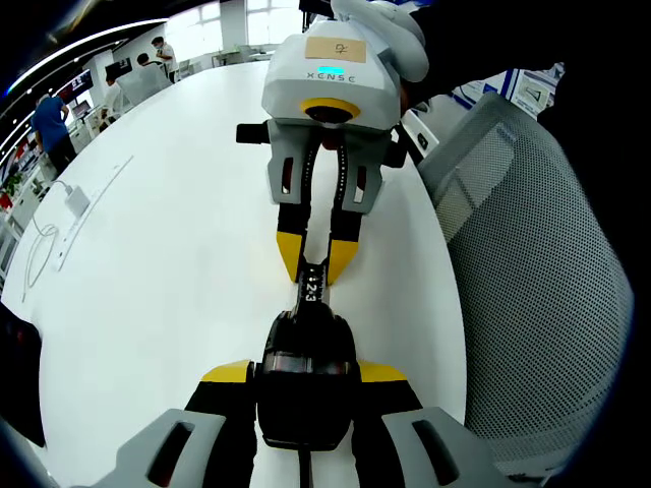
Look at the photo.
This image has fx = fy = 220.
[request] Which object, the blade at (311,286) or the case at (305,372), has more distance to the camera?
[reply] The blade.
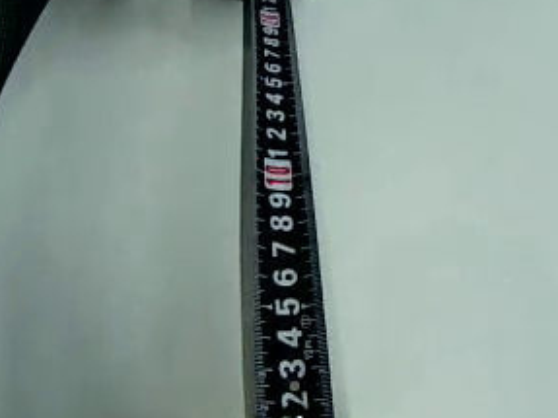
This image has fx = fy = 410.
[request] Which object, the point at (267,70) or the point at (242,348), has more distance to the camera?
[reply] The point at (267,70).
